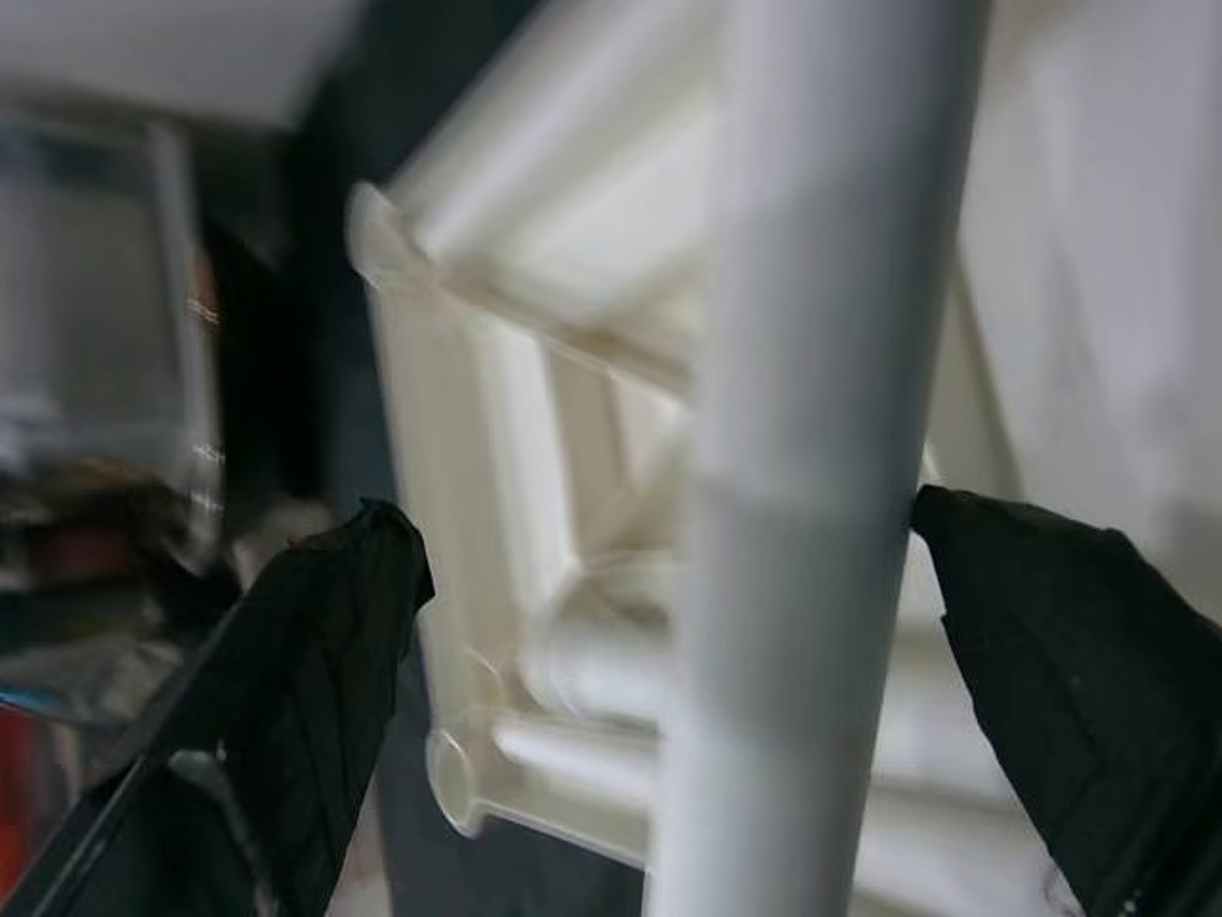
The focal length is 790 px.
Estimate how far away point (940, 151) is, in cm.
9.0
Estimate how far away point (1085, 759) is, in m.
0.069
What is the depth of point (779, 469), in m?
0.092
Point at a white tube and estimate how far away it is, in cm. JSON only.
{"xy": [850, 90], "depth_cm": 8.8}
